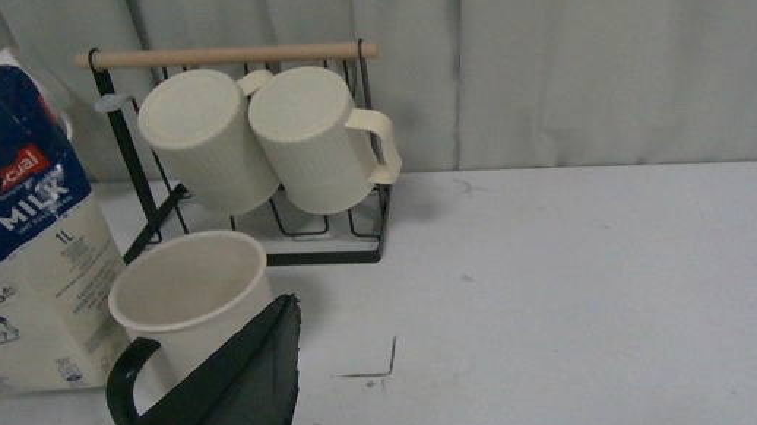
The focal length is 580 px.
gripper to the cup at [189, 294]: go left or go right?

left

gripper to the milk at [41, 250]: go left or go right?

left

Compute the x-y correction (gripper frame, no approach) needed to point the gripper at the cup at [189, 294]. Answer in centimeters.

20.8 centimeters to the left, then 21.8 centimeters down

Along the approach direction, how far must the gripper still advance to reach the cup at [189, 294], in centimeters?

23.9 centimeters

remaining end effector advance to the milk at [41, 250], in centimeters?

18.7 centimeters

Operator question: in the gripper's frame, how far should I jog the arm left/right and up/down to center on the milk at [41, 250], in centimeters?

25.3 centimeters to the left, then 13.8 centimeters down

